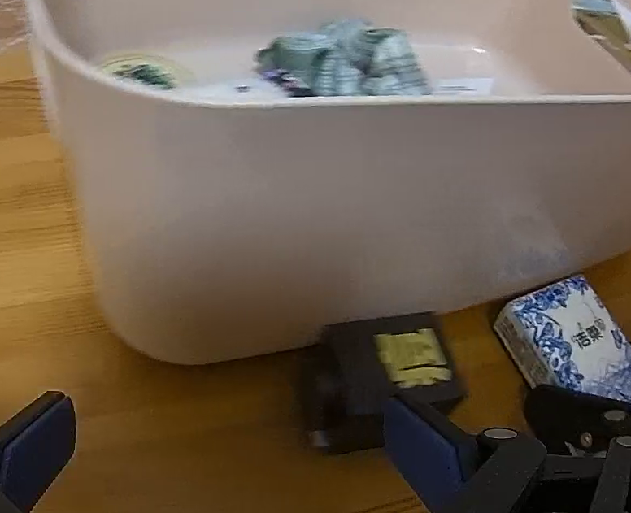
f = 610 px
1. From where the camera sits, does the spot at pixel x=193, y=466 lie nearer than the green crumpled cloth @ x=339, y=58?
Yes
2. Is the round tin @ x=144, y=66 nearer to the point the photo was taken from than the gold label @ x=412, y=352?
No
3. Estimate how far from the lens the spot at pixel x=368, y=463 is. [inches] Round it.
Relative to the camera, the spot at pixel x=368, y=463 sits at a depth of 8 in.
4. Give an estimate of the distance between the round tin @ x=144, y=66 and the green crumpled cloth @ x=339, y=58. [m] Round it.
Taking depth into account, the round tin @ x=144, y=66 and the green crumpled cloth @ x=339, y=58 are 0.09 m apart.
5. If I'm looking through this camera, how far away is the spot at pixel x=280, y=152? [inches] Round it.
The spot at pixel x=280, y=152 appears at a camera distance of 5 in.
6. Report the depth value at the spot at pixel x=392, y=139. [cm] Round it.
From the lens, the spot at pixel x=392, y=139 is about 12 cm away.
